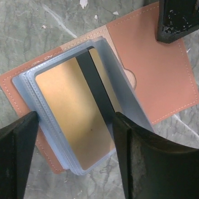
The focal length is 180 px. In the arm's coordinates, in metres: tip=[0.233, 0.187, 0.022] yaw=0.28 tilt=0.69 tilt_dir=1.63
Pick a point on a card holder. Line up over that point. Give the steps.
Card holder: pixel (160, 76)
Where the gripper would land: (78, 113)
Error right in the image ≈ 0.080 m
Error up in the image ≈ 0.028 m
Image right, in the arm's axes = (cos(yaw), sin(yaw)) = (cos(0.28), sin(0.28)) = (0.961, 0.276)
Image up, in the arm's axes = (-sin(yaw), cos(yaw)) = (-0.276, 0.961)
Move = error right · image right + error up · image up = 0.080 · (0.961, 0.276) + 0.028 · (-0.276, 0.961) = (0.069, 0.049) m
Goal = tip + move = (0.233, 0.187) + (0.069, 0.049) = (0.302, 0.236) m
Distance to move = √(0.069² + 0.049²) = 0.085 m
Lined up before moving (within 0.02 m)? 0.085 ≥ 0.02, so no
